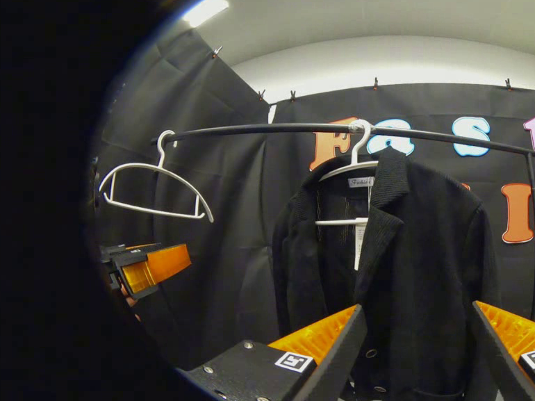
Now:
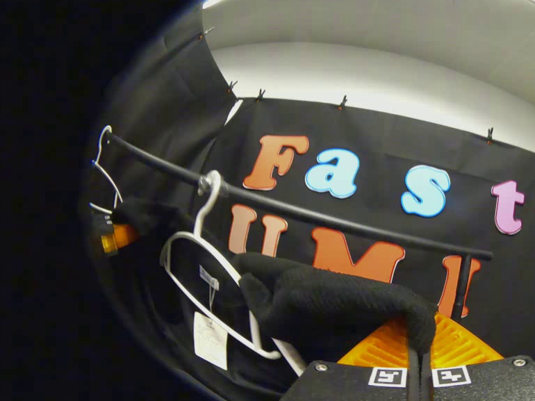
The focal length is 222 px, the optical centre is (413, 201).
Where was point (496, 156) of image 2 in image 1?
[519, 100]
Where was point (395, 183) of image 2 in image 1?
[445, 134]
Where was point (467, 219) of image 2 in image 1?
[511, 152]
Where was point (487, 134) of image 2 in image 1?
[505, 84]
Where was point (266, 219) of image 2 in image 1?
hidden
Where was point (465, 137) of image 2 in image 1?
[488, 89]
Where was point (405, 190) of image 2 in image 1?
[455, 138]
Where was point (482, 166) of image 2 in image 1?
[511, 109]
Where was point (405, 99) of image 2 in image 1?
[420, 70]
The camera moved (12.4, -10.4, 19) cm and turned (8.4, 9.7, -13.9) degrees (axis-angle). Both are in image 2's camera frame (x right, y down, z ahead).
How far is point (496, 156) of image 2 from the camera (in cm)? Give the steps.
Match in image 1: (519, 100)
Lens distortion: too large to triangulate
Depth ≈ 110.4 cm
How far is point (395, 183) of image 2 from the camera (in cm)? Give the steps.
Match in image 1: (445, 134)
Lens distortion: too large to triangulate
Depth ≈ 96.5 cm
